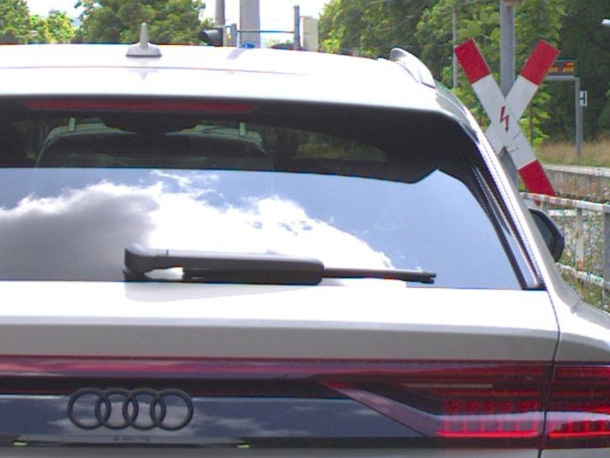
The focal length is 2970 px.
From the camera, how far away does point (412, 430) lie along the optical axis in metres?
4.75

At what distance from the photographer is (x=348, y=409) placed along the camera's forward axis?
190 inches

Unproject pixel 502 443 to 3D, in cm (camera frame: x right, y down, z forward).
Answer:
(32, 35, 483)

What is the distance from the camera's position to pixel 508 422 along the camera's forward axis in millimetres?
4889

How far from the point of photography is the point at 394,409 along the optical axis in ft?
15.6

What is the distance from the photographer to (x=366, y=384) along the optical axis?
15.4ft

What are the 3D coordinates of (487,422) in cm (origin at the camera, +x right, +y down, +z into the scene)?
(30, 32, 493)

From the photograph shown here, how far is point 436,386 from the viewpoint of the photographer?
4.76m

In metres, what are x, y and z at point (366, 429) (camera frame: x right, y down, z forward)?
(0.10, 0.32, 4.75)

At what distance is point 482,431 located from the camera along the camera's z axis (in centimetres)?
475

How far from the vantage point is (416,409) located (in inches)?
188

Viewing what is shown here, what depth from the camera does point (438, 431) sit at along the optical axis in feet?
15.8
